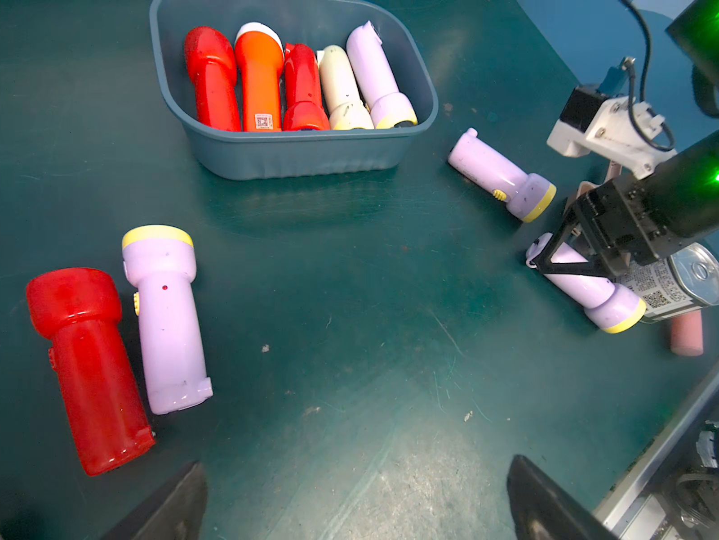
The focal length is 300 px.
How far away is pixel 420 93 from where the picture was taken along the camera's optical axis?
0.318 m

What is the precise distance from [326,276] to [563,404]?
0.259m

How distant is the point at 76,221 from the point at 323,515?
281mm

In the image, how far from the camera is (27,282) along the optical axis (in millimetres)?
212

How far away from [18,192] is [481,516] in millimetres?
434

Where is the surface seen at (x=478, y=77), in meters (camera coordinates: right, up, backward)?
(0.167, 0.251, -0.434)

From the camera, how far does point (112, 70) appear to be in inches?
11.31

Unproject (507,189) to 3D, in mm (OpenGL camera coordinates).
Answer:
(165, 84, -342)

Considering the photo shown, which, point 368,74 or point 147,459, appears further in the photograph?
point 368,74

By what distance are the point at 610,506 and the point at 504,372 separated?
14.3 cm

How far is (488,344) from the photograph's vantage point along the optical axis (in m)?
0.293

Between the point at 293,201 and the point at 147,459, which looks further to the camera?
the point at 293,201

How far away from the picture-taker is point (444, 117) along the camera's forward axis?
1.270 feet

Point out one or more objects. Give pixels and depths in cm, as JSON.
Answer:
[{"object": "silver tin can", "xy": [685, 280], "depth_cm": 30.2}, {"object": "plain pink cylinder", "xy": [688, 335], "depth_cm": 33.3}, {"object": "loose red flashlight", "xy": [87, 369], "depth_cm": 17.4}, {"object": "shallow blue-grey plastic storage box", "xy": [297, 156], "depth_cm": 26.0}]

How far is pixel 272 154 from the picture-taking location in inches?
9.72

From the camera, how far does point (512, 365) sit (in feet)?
0.959

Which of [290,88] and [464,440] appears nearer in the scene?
[464,440]

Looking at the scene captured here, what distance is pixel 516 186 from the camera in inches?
13.39
